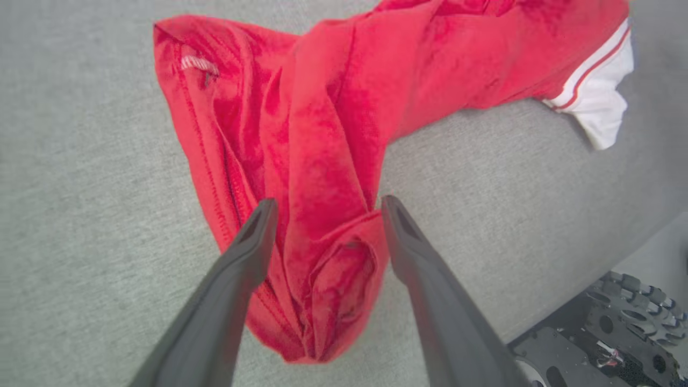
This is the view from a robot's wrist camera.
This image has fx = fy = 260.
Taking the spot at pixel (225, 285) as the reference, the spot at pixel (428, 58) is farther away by 3.1 in.
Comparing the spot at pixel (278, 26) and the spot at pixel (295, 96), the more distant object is the spot at pixel (278, 26).
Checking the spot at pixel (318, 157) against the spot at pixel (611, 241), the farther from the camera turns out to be the spot at pixel (611, 241).
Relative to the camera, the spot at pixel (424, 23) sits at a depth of 5.4 in.
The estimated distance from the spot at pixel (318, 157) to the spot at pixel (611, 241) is 9.2 in.
